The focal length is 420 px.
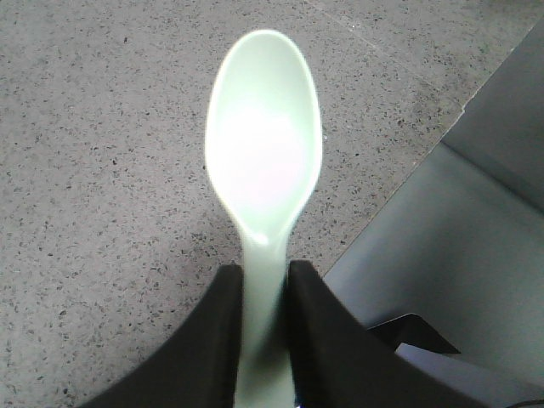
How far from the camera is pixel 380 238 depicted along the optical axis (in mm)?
1205

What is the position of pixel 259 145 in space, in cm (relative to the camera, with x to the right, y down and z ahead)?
(-0.1, -1.1, 11.9)

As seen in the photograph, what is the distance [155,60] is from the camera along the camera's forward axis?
0.350 meters

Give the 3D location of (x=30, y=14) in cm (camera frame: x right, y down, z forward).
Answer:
(-19.9, -14.7, 36.4)

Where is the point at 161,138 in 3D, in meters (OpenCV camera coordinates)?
(-0.075, -0.035, 0.315)

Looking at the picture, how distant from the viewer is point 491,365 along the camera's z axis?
1.055m

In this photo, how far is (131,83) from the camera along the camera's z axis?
33.7 cm

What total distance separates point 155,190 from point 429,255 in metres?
1.064

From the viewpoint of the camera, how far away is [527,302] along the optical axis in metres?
1.142

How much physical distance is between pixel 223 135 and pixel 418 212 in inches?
48.40

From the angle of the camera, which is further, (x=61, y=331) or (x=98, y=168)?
(x=98, y=168)

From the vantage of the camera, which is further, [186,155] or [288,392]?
[186,155]

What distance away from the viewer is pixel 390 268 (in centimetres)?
116.2

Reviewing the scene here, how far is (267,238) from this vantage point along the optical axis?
4.59 inches

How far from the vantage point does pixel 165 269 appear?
0.879 ft

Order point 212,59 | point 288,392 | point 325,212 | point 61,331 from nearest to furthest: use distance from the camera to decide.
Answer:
point 288,392, point 61,331, point 325,212, point 212,59

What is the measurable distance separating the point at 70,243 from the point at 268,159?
20.2 centimetres

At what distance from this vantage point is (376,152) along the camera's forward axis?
0.322 meters

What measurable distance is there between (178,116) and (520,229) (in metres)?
1.244

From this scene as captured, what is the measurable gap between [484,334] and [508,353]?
7.0 cm

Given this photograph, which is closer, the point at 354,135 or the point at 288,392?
the point at 288,392

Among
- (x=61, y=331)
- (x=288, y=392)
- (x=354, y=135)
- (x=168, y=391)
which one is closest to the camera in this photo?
(x=168, y=391)

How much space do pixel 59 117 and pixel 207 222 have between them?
0.459 feet
